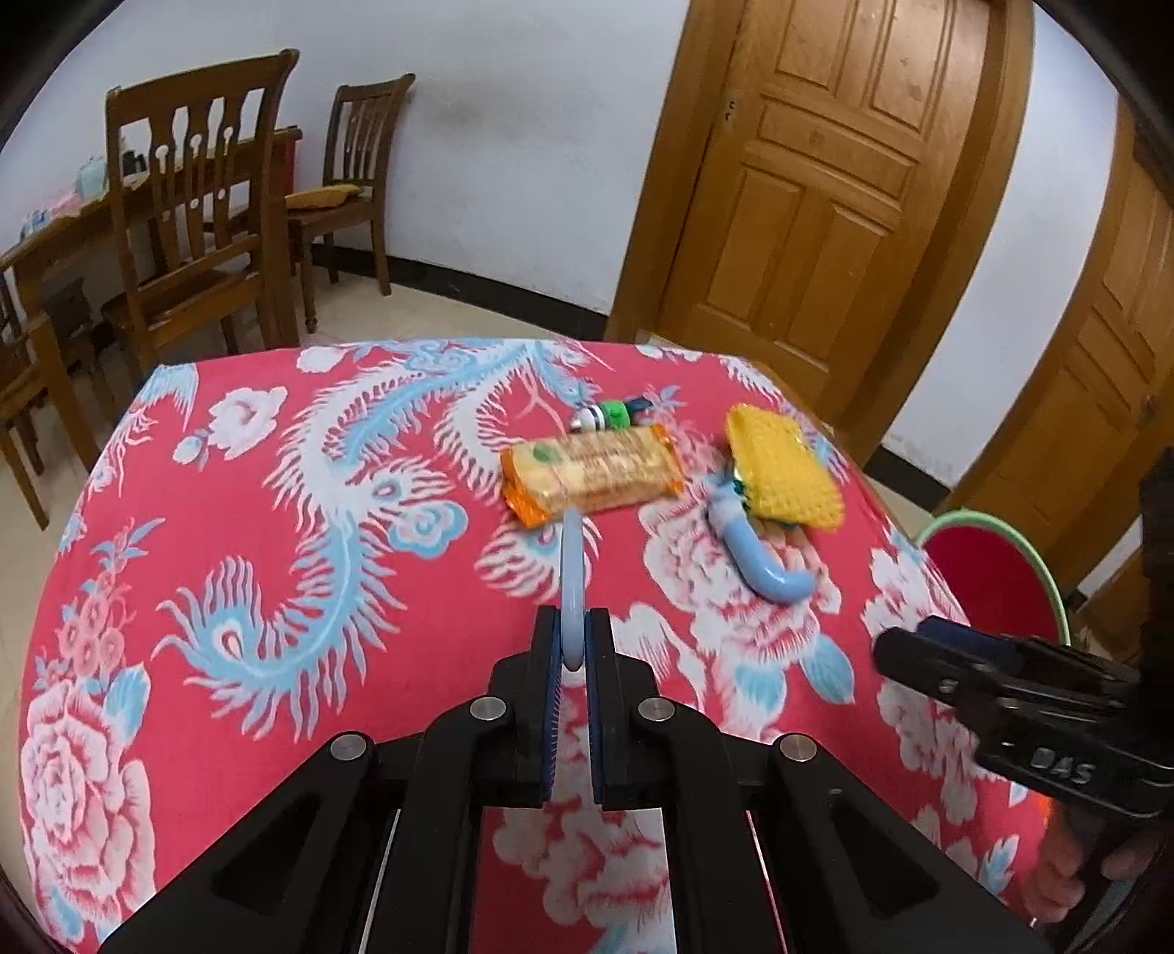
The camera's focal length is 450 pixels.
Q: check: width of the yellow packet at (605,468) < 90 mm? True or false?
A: true
